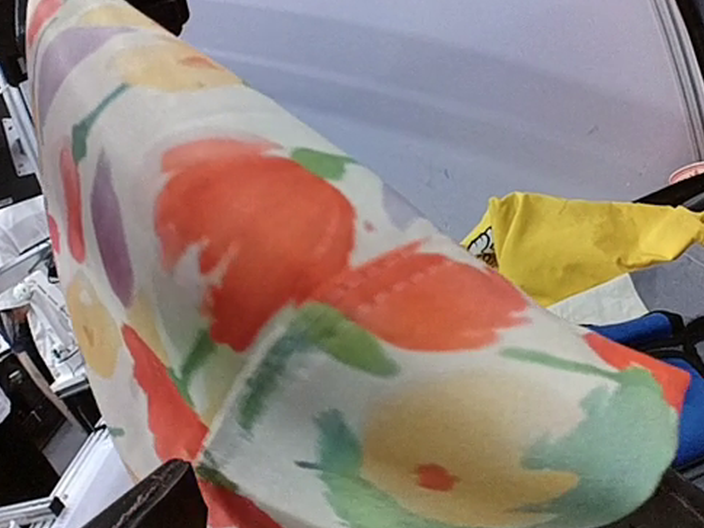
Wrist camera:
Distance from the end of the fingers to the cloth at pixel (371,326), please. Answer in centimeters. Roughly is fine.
Approximately 5 centimeters
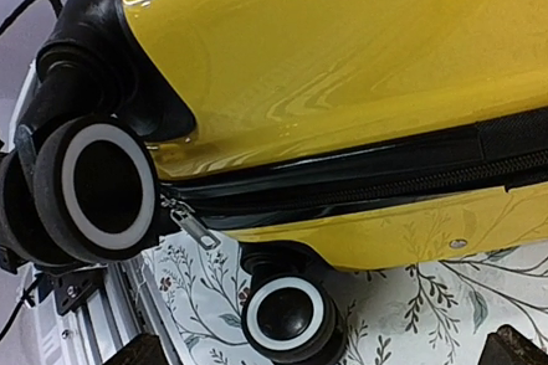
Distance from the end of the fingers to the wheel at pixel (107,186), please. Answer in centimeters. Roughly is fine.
Approximately 9 centimeters
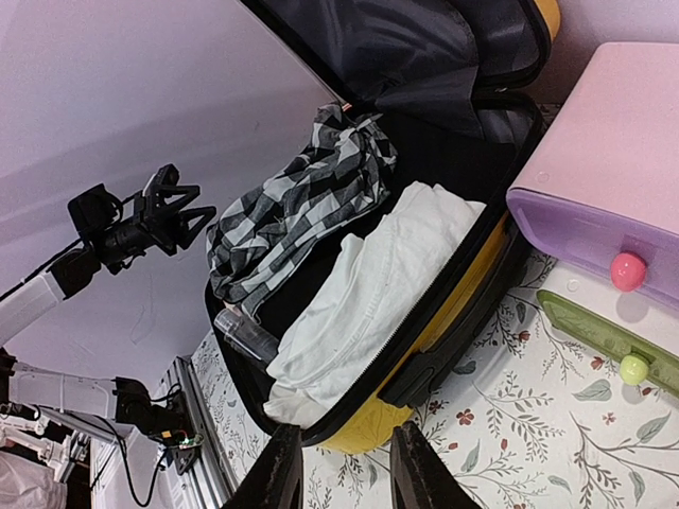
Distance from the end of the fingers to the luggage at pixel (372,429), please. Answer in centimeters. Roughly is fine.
Approximately 22 centimeters
